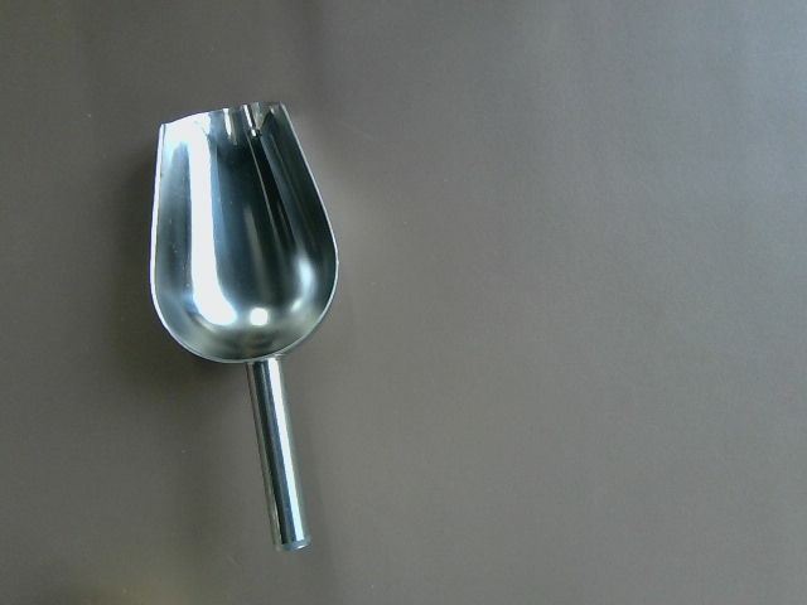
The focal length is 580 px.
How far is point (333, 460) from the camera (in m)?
0.338
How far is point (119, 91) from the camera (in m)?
0.331
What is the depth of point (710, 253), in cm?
33.1
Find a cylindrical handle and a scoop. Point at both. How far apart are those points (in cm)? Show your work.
Cylindrical handle: at (272, 422), depth ~ 31.0 cm
Scoop: at (245, 264), depth ~ 31.3 cm
Gap in the image plane ~ 8.6 cm
Depth gap = 31.3 - 31.0 = 0.3 cm
Distance = sqrt(gap in the image plane**2 + depth gap**2) = sqrt(8.6**2 + 0.3**2) = 8.6 cm
